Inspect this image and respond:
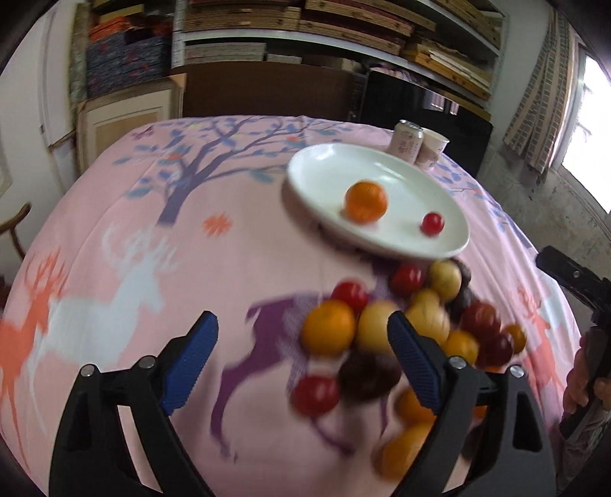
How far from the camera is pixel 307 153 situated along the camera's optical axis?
12.41 inches

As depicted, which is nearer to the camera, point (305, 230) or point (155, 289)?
point (155, 289)

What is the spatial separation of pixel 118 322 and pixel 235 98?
110.1cm

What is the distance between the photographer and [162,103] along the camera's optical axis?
30.92 inches

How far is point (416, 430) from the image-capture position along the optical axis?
10.7 centimetres

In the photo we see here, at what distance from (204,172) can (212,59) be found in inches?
38.50

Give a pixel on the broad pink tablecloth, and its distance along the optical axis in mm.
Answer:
[244, 245], 222 mm

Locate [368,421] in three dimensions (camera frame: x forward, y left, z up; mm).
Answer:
(127, -46, -118)

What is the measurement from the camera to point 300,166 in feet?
0.956

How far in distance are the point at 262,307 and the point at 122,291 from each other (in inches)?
5.02

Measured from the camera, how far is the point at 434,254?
0.199 metres

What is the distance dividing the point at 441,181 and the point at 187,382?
529mm

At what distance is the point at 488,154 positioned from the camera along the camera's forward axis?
3.808ft

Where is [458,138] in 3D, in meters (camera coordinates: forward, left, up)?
(1.070, -0.951, 0.690)

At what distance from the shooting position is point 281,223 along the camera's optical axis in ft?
0.825

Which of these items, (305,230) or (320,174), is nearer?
(305,230)

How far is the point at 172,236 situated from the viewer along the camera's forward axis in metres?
0.215
